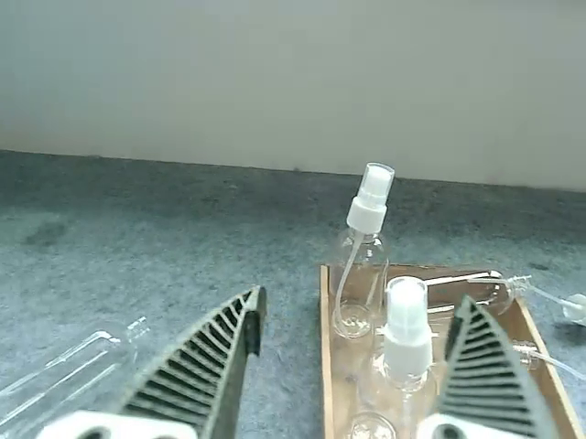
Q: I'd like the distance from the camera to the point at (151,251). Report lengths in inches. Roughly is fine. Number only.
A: 15
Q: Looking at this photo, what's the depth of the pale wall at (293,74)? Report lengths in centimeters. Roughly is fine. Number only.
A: 43
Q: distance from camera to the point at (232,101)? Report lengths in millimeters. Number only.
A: 449
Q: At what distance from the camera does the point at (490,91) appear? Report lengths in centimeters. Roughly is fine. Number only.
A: 43
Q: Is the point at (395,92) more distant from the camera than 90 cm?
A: Nope
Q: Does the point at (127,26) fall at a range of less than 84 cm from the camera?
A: Yep
